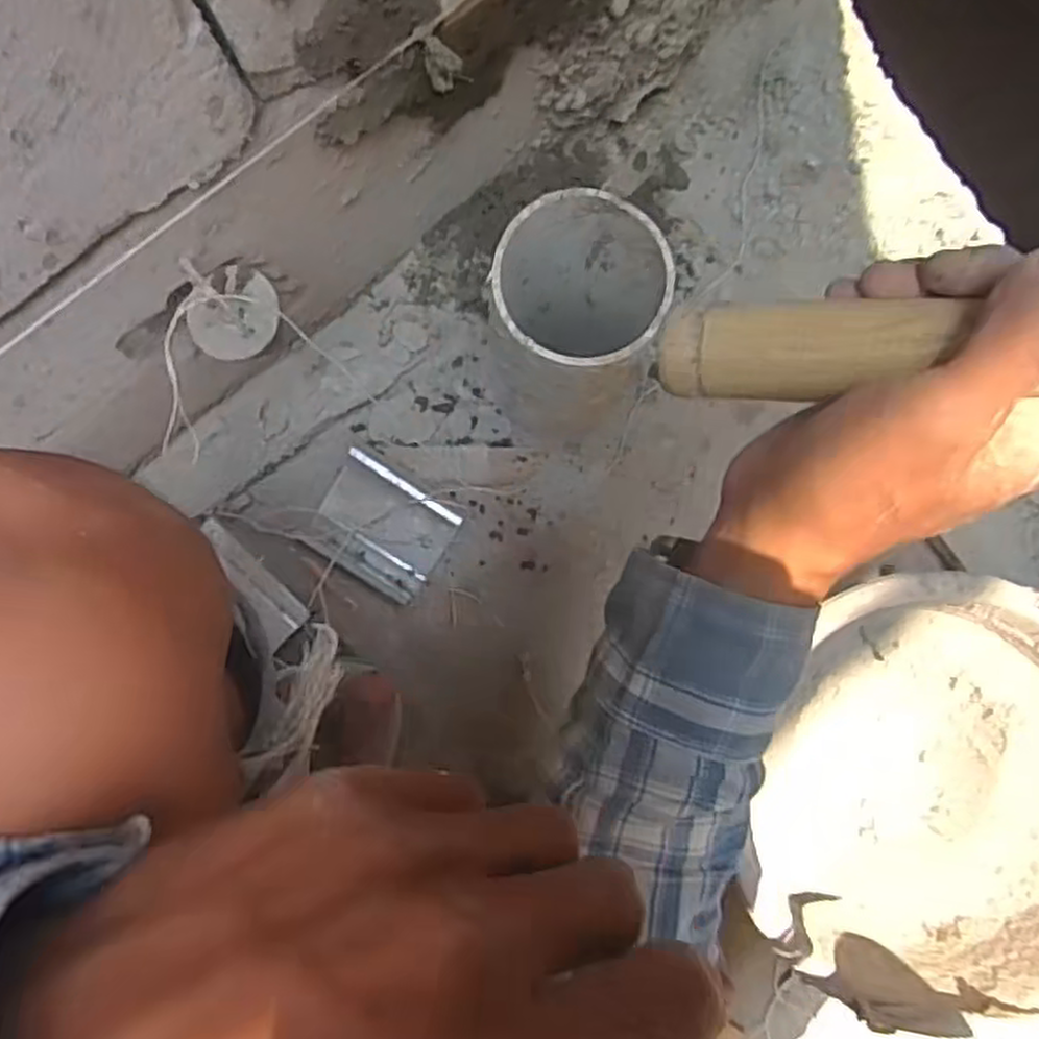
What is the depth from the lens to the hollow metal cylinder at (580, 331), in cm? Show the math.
Edge pixels: (577, 187), (577, 441)
True size across the view ≈ 15.4 cm
Apparent size = 441 - 187 = 254 px
Focal length ≈ 790 px
Distance = focal length * true size / apparent size = 790 * 15.4 / 254 = 47.9 cm
